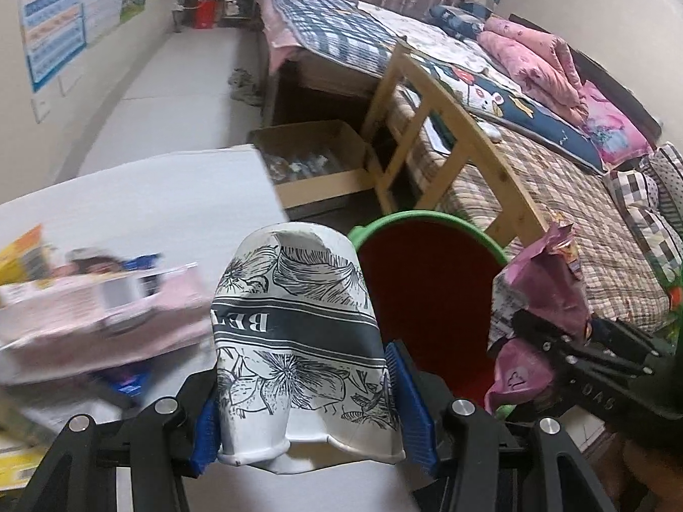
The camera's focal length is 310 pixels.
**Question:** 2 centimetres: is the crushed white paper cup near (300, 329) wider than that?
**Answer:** yes

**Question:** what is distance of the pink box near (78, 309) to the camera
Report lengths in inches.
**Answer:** roughly 6.1 inches

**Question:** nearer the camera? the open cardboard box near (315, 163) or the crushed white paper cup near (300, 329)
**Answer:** the crushed white paper cup

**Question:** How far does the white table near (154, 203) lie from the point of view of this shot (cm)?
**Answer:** roughly 30.3 centimetres

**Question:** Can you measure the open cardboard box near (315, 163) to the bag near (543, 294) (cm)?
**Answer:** roughly 79.3 centimetres

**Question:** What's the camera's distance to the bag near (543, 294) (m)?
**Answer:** roughly 0.158 metres

